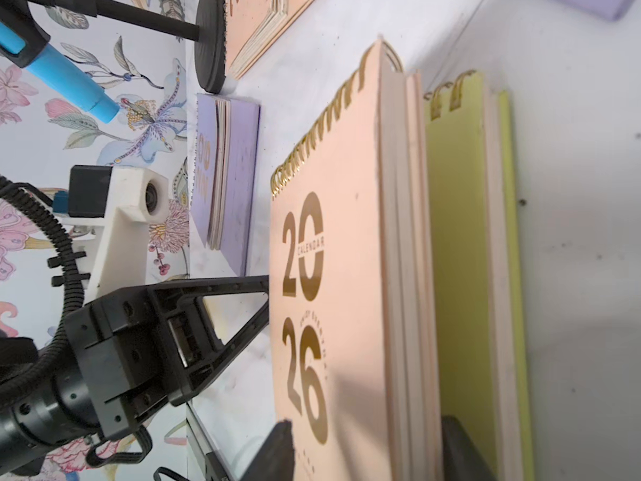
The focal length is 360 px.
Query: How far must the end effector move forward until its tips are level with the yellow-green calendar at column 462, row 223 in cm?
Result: 3.5
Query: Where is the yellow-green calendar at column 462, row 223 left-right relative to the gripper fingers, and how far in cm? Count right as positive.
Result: 2.9
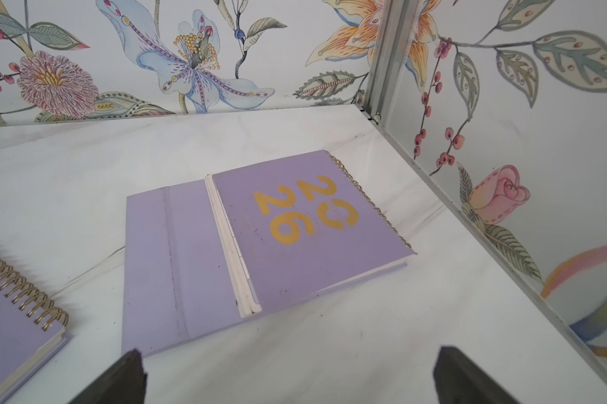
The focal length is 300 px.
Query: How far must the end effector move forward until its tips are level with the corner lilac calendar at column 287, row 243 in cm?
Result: 13.7
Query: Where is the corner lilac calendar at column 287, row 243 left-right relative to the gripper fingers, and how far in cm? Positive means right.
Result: -0.2
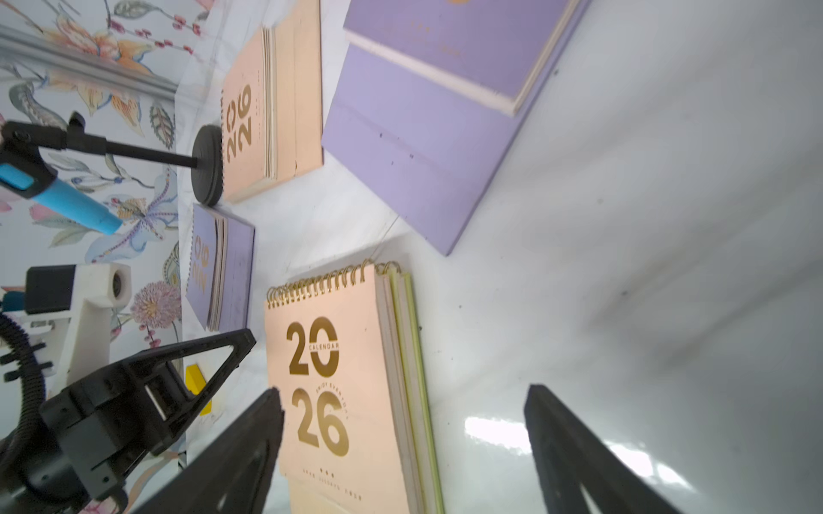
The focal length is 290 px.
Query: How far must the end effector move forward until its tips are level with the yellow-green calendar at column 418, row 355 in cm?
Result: 6.3
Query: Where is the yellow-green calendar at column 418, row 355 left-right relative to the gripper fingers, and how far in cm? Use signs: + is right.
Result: 0.9
